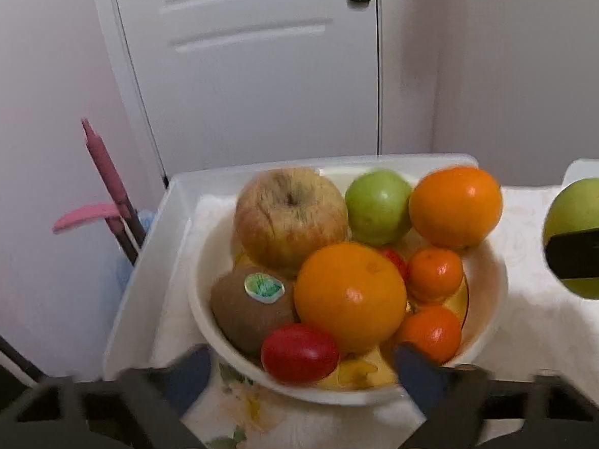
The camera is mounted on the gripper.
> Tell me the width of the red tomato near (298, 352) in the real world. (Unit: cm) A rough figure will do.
3 cm
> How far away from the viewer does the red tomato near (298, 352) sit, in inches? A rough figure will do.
6 in
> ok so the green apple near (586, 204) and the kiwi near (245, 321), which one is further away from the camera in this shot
the kiwi
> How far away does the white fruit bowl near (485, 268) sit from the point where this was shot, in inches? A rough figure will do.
9 in
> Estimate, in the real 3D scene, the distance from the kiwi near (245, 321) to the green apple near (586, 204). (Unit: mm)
170 mm
